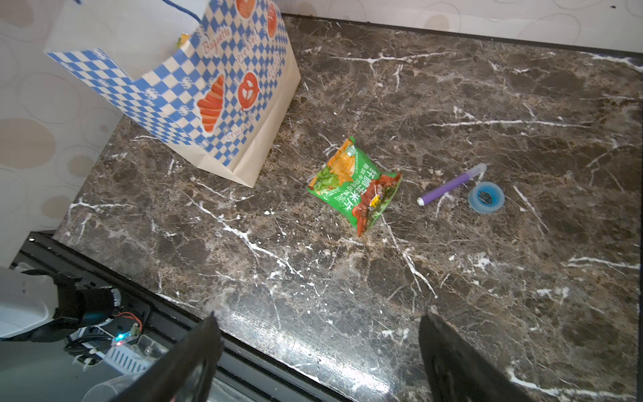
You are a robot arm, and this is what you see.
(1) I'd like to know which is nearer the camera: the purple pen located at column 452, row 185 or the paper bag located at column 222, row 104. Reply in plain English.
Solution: The nearer one is the paper bag.
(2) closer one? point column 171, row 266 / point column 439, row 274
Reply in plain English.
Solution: It's point column 439, row 274.
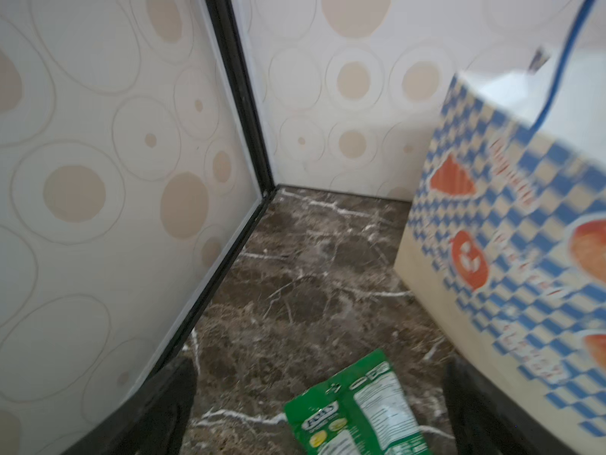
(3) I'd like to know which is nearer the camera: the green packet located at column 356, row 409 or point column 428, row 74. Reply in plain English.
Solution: The nearer one is the green packet located at column 356, row 409.
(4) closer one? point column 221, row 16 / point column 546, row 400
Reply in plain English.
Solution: It's point column 546, row 400.
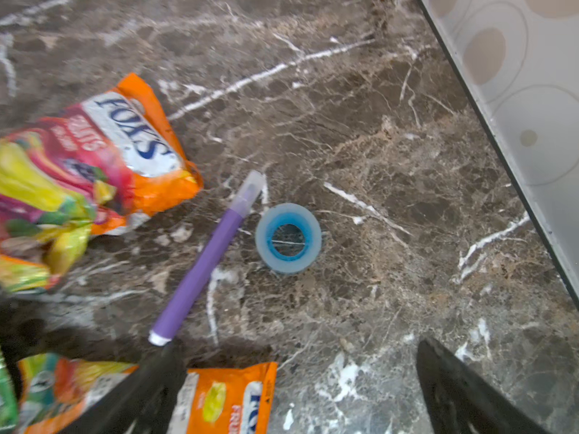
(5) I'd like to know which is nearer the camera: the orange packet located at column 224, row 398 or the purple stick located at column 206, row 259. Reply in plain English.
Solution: The nearer one is the orange packet.
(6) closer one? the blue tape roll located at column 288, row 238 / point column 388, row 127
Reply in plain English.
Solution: It's the blue tape roll located at column 288, row 238.
